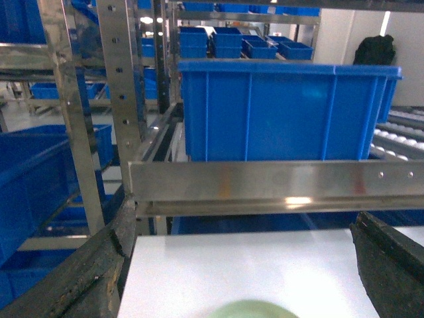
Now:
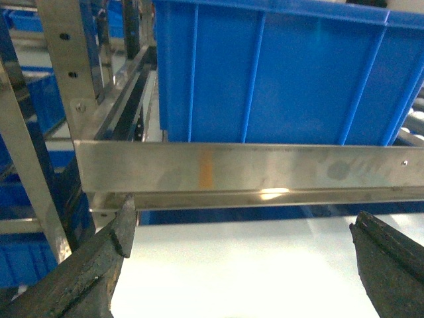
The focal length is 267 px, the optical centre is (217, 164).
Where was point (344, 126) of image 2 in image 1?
[322, 146]
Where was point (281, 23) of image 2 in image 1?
[264, 79]
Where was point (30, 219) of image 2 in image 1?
[85, 236]
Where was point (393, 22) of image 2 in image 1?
[340, 72]
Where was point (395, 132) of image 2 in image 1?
[365, 149]
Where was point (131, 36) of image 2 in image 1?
[163, 96]
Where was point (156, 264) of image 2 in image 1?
[183, 262]
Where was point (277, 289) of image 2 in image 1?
[282, 282]
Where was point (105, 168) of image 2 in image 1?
[148, 183]
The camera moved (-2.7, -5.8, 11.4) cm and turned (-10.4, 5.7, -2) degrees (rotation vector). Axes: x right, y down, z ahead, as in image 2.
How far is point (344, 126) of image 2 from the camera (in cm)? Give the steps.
Same point in image 1: (322, 146)
Lens distortion: small
Without the rotation = (322, 146) rotated by (10.4, -5.7, 2) degrees = (296, 101)
Shift in x = 296 - 344 = -48 px
Pixels from centre = 296 - 217 = 79 px
Depth = (focal length * move right - pixels from centre * move ahead) / shift = (267 * (-2.7) - 79 * 11.4) / (-48) = (-720.9 - 900.6) / (-48) = -1621.5 / (-48) = 33.8 cm
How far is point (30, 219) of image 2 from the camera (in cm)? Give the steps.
Same point in image 1: (85, 236)
Lens distortion: small
Without the rotation = (85, 236) rotated by (10.4, -5.7, 2) degrees = (53, 183)
Shift in y = 183 - 219 = -36 px
Pixels from centre = 183 - 164 = 19 px
Depth = (focal length * move down - pixels from centre * move ahead) / shift = (267 * (-5.8) - 19 * 11.4) / (-36) = (-1548.6 - 216.6) / (-36) = -1765.2 / (-36) = 49.0 cm
